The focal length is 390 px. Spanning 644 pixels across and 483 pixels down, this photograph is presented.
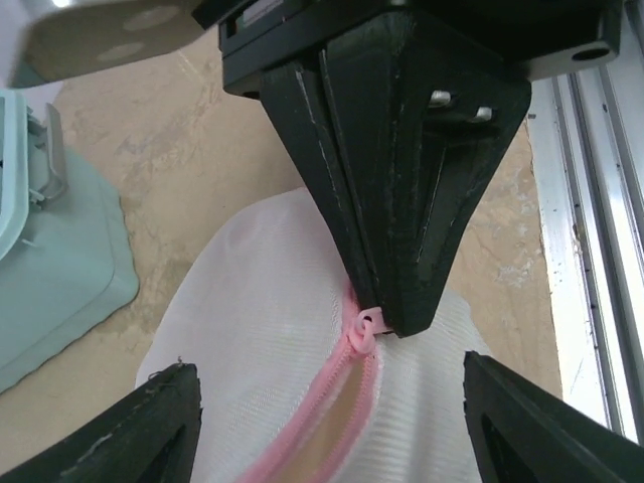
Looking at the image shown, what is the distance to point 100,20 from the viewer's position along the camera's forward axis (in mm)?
74

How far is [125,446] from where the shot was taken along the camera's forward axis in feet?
0.208

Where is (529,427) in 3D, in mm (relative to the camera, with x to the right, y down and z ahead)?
(33, 29, 62)

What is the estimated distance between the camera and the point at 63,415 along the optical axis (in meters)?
0.359

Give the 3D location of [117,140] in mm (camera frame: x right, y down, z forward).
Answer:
(-280, -139, 530)

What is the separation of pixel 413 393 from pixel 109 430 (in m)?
0.081

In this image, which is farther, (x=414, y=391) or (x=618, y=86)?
(x=618, y=86)

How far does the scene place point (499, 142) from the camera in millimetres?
112

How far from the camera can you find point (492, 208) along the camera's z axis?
0.952 feet

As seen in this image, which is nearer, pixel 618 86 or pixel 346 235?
pixel 346 235

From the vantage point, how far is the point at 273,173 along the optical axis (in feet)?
1.281

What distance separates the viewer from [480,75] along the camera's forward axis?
0.093m

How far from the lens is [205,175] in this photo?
16.83 inches

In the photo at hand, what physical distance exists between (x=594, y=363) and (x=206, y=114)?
452 mm

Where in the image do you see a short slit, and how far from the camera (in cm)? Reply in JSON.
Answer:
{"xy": [342, 403], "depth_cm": 11.0}

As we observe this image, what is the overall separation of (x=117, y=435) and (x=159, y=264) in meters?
0.357

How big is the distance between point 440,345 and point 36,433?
41.1cm

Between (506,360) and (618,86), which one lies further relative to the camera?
(618,86)
